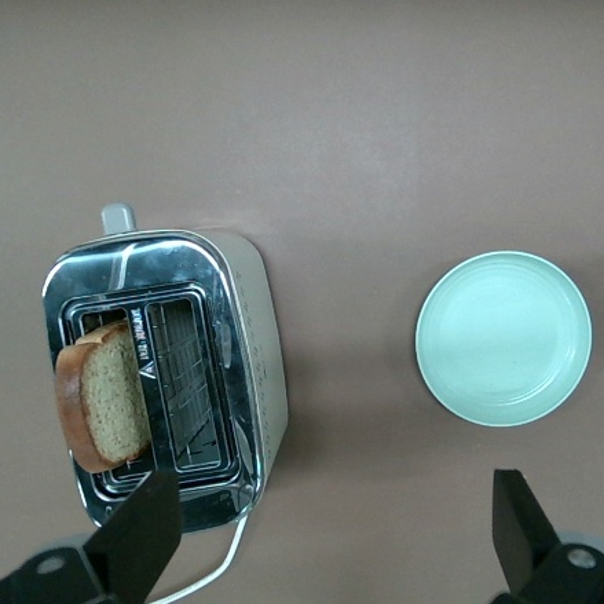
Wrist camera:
If a hook dragged the toaster horizontally until it reached the nearer side edge of the picture, would it move right or left? Format: JSON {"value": "left"}
Were the toaster exchanged with an item placed at the very middle of the picture, in which direction, left or right, would the toaster be carried? Format: JSON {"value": "right"}
Of two statements, 'the pale mint-green plate seen at (502, 328) is left of the centre' and 'the pale mint-green plate seen at (502, 328) is right of the centre', which is false, the first or the second? Format: JSON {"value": "the first"}
